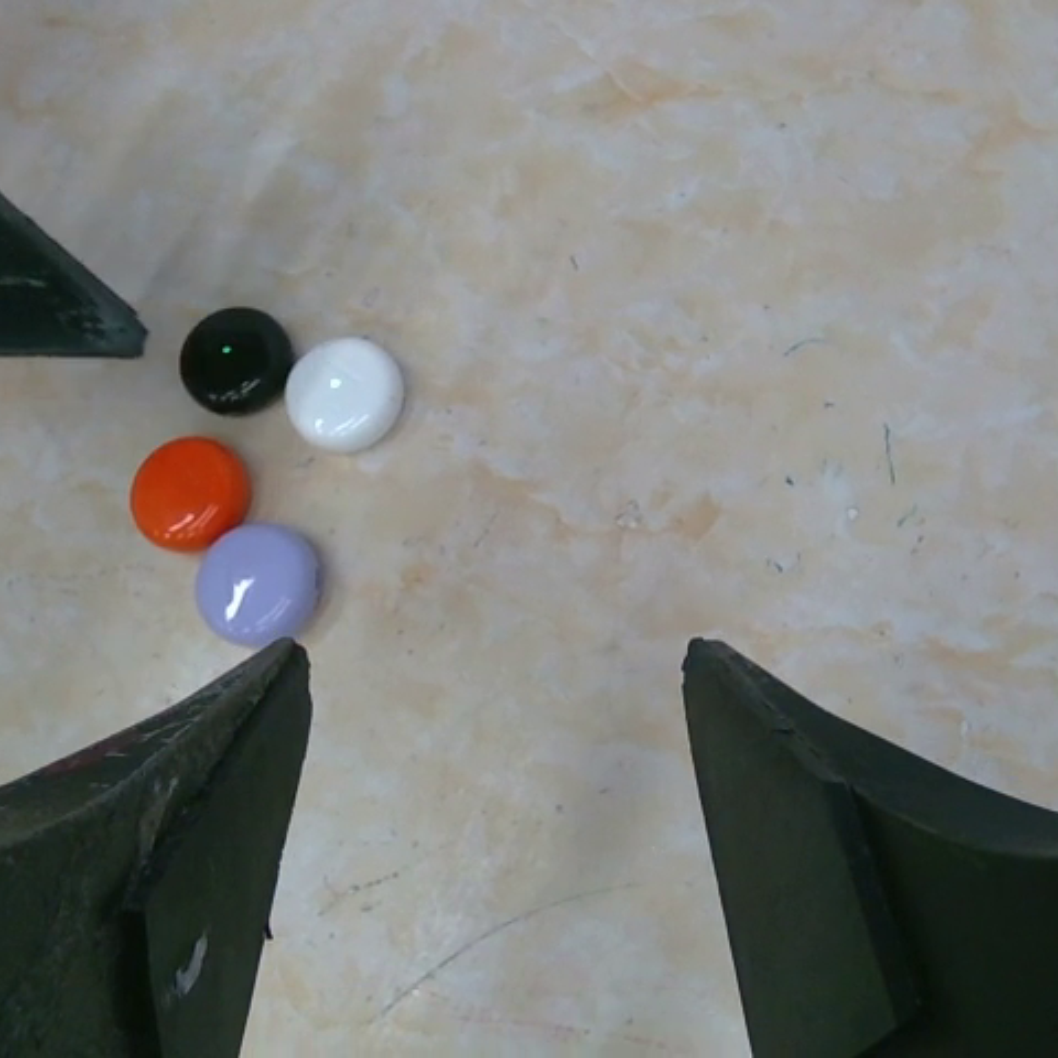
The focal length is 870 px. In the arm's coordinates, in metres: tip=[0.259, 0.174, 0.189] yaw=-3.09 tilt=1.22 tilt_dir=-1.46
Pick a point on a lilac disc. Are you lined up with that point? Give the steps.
Lilac disc: pixel (256, 578)
Going straight down, the gripper lands at: (581, 752)
Error right in the image: about -0.122 m
Error up in the image: about 0.063 m
Image right, in the arm's axes = (cos(yaw), sin(yaw)) = (cos(-3.09), sin(-3.09)) = (-0.999, -0.052)
Image up, in the arm's axes = (-sin(yaw), cos(yaw)) = (0.052, -0.999)
Move = error right * image right + error up * image up = -0.122 * (-0.999, -0.052) + 0.063 * (0.052, -0.999) = (0.125, -0.057) m
Goal = tip + move = (0.259, 0.174) + (0.125, -0.057) = (0.384, 0.117) m
Length of the move = sqrt(0.125^2 + (-0.057)^2) = 0.137 m
Lined up (within 0.02 m)? 0.137 >= 0.02, so no
